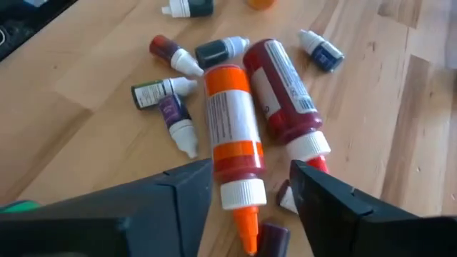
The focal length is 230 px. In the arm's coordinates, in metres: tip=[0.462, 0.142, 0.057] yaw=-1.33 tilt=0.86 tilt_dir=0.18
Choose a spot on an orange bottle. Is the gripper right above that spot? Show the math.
Orange bottle: at (230, 135)
Going straight down, the gripper lands at: (247, 184)
Offset right in the image ≈ -0.011 m
Offset up in the image ≈ 0.028 m
Image right, in the arm's axes = (cos(yaw), sin(yaw)) = (cos(-1.33), sin(-1.33)) = (0.238, -0.971)
Image up, in the arm's axes = (-sin(yaw), cos(yaw)) = (0.971, 0.238)
Move = offset right × image right + offset up × image up = -0.011 × (0.238, -0.971) + 0.028 × (0.971, 0.238) = (0.025, 0.017) m
Goal = tip + move = (0.462, 0.142) + (0.025, 0.017) = (0.487, 0.159) m
Distance to move = √(0.025² + 0.017²) = 0.030 m
Lined up (within 0.02 m)? 0.030 ≥ 0.02, so no
